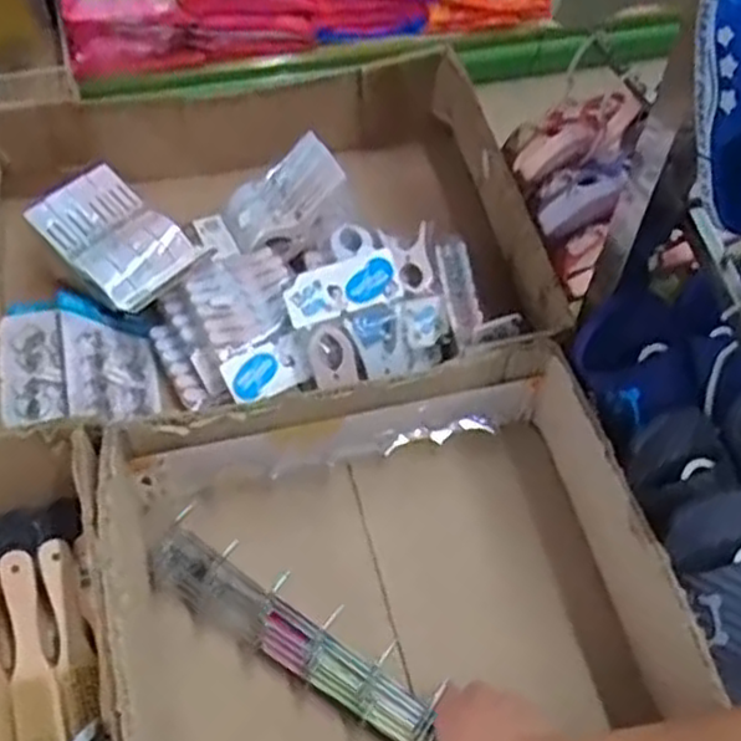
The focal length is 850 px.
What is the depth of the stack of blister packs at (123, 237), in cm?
93.8
